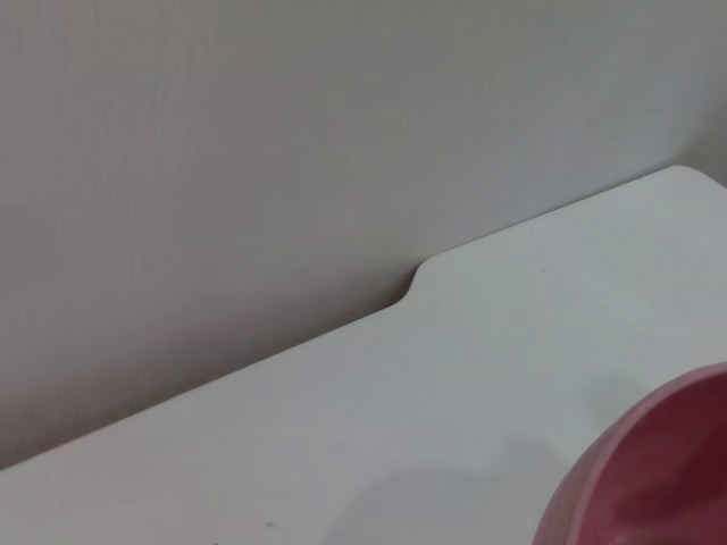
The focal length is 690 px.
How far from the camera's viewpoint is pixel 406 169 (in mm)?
388

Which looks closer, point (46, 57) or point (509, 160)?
point (46, 57)

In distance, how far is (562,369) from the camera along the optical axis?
1.388 feet

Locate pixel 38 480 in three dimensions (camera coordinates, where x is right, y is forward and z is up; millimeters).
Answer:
(-135, 298, -88)

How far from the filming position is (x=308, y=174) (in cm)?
33.6

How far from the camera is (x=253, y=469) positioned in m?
0.325

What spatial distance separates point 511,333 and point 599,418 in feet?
0.237

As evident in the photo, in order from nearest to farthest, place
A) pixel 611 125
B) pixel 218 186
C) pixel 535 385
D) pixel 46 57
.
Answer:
pixel 46 57 < pixel 218 186 < pixel 535 385 < pixel 611 125

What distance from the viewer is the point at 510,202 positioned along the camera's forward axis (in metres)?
0.504

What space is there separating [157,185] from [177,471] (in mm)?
130

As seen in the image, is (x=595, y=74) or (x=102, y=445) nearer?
(x=102, y=445)

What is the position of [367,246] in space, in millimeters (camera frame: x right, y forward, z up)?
(7, 416, 17)

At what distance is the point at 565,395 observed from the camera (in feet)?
1.332

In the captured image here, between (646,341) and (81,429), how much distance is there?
1.152 ft

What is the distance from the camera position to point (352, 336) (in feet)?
1.334

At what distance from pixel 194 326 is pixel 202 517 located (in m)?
0.098

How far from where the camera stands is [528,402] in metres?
0.396

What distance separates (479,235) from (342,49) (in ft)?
0.792

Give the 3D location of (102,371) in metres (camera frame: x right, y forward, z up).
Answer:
(-0.122, 0.335, -0.046)

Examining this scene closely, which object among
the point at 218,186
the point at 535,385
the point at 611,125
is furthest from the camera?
the point at 611,125

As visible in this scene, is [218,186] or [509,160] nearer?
[218,186]

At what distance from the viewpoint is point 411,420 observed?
367 mm

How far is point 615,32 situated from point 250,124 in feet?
0.880
